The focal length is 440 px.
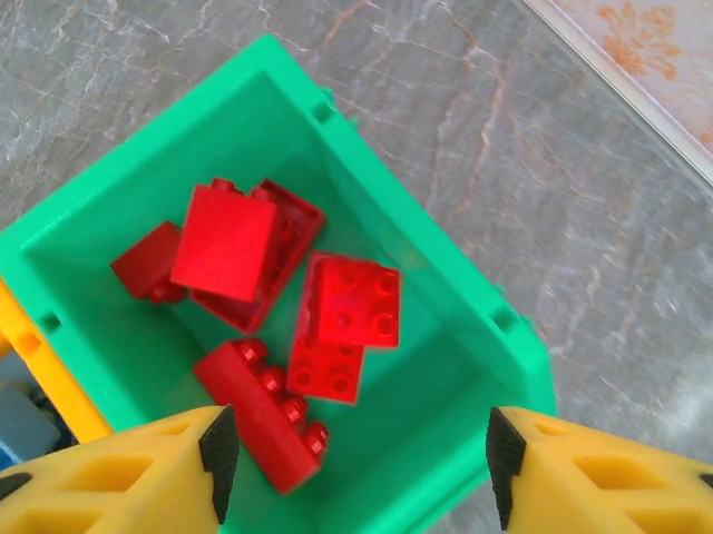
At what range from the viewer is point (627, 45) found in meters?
0.26

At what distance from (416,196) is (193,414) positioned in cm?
16.2

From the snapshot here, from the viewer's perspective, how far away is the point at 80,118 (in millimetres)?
229

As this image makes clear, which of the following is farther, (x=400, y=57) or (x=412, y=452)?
(x=400, y=57)

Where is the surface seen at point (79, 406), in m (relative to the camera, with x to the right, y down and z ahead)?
(-0.090, 0.046, 0.138)

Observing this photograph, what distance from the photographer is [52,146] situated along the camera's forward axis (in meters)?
0.23

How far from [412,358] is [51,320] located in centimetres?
14.7

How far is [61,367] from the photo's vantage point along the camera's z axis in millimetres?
139

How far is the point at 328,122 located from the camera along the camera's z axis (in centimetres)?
14.4

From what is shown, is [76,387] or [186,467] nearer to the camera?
[186,467]

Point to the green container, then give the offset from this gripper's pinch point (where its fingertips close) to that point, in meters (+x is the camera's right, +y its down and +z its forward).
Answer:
[446, 267], offset (0.027, -0.034, 0.045)

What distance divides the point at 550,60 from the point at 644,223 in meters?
0.10

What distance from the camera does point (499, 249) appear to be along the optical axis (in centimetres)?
21.7

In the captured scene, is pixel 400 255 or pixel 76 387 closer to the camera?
pixel 76 387

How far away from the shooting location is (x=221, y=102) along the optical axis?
0.15 metres

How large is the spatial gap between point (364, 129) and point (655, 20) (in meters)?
0.17

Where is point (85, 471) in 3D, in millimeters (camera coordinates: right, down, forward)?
(-42, 32, 66)

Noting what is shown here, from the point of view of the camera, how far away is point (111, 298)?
0.554ft
